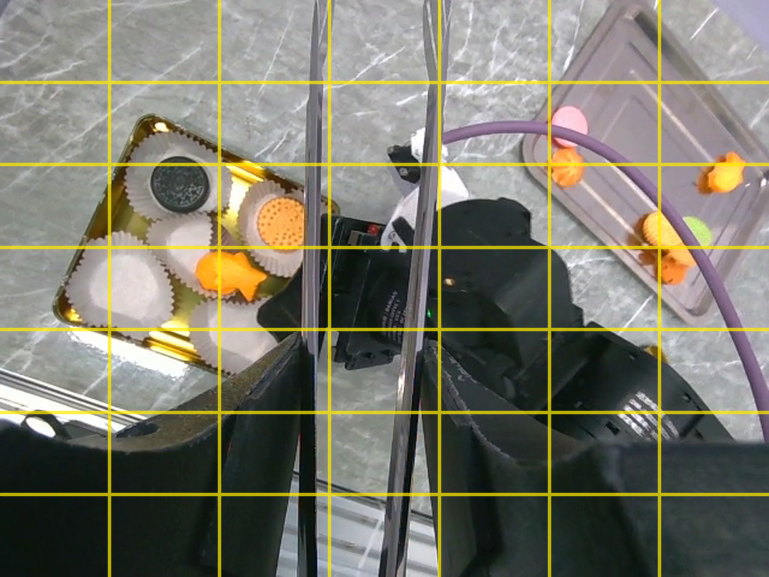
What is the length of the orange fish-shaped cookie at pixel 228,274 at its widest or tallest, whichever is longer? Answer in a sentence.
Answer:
It's about 0.058 m long.
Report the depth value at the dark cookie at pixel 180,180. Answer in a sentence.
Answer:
It's roughly 0.392 m from the lens.
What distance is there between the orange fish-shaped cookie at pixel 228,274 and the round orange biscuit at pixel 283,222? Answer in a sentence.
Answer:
It comes to 0.067 m.
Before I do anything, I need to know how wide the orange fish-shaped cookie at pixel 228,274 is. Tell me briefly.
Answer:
Best guess: 0.037 m.
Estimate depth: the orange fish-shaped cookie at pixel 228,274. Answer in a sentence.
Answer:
I'd estimate 0.390 m.
